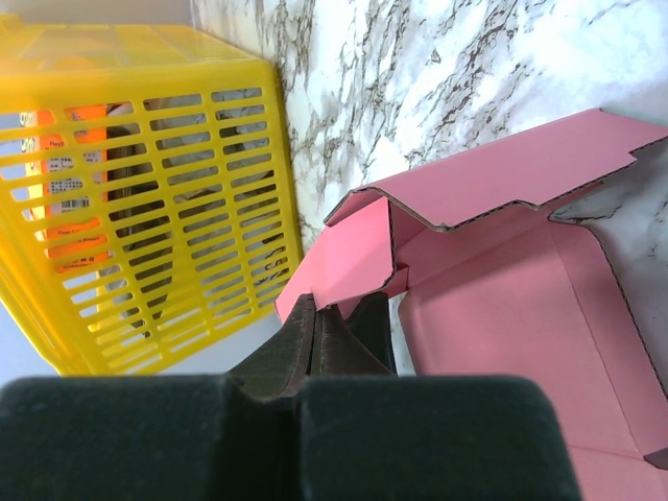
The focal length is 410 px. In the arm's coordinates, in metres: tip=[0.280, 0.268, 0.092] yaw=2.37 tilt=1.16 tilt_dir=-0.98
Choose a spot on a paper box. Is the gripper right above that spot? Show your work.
Paper box: pixel (514, 289)
Going straight down, the gripper lands at: (482, 251)
Offset right in the image ≈ 0.020 m
Offset up in the image ≈ -0.004 m
Image right, in the arm's axes = (cos(yaw), sin(yaw)) = (cos(2.37), sin(2.37)) = (-0.717, 0.697)
Image up, in the arm's axes = (-sin(yaw), cos(yaw)) = (-0.697, -0.717)
Move = offset right * image right + offset up * image up = 0.020 * (-0.717, 0.697) + (-0.004) * (-0.697, -0.717) = (-0.012, 0.017) m
Target = tip + move = (0.280, 0.268) + (-0.012, 0.017) = (0.268, 0.285) m
Distance to move = sqrt((-0.012)^2 + 0.017^2) = 0.021 m
Lined up (within 0.02 m)? 0.021 >= 0.02, so no
